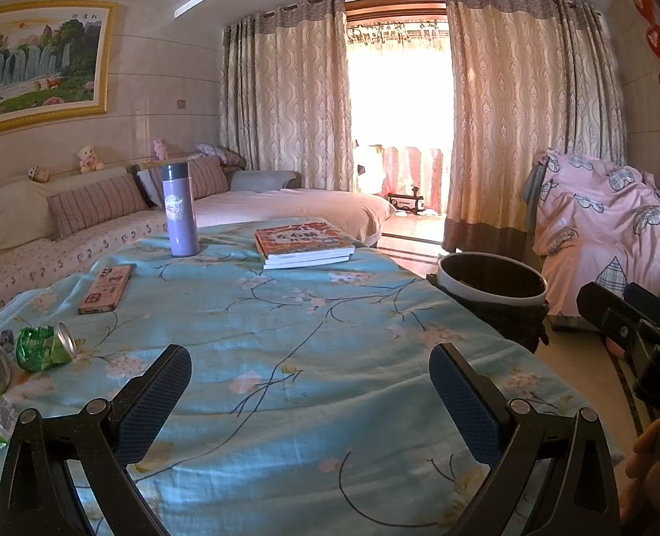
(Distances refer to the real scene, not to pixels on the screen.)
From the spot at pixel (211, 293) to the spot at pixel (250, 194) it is 177.3 centimetres.
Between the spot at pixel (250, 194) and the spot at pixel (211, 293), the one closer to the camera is the spot at pixel (211, 293).
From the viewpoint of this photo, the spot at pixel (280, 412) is 21.5 centimetres away.
